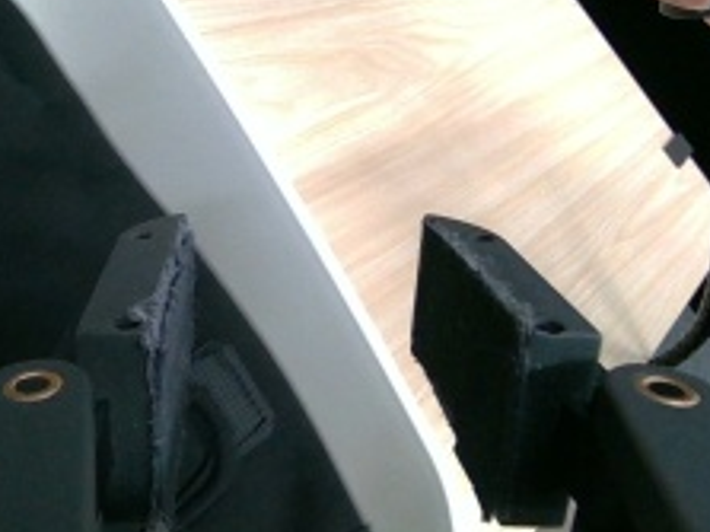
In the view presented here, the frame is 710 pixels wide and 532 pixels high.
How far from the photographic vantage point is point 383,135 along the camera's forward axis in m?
0.397

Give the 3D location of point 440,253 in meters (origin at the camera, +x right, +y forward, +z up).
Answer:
(0.011, 0.097, 0.002)

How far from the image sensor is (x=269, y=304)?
0.680 ft

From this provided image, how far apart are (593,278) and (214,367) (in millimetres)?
371

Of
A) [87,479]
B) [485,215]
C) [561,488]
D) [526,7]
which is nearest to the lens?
[87,479]

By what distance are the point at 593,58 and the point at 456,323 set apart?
1.917ft

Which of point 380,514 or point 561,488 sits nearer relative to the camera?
point 561,488

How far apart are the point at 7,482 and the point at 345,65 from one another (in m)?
0.374

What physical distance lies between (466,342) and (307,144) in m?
0.277

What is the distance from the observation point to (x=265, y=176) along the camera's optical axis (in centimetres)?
19.6

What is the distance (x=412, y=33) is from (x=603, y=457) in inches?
16.57

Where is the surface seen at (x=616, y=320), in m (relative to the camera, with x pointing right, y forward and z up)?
(0.161, 0.468, -0.033)

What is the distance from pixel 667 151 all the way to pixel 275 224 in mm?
518

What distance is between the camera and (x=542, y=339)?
7.7 cm

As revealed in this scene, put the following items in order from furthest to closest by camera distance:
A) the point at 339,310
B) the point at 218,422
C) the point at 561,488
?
the point at 339,310 > the point at 218,422 > the point at 561,488

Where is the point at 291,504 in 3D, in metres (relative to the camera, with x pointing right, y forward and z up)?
(-0.014, 0.149, -0.051)

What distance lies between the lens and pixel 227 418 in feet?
0.485

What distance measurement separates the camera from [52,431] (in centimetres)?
5.9

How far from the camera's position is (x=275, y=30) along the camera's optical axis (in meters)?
0.376

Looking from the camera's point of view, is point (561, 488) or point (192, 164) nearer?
point (561, 488)

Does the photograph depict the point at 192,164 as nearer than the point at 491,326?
No

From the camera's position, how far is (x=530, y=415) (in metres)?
0.080

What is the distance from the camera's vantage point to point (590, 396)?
0.078 metres
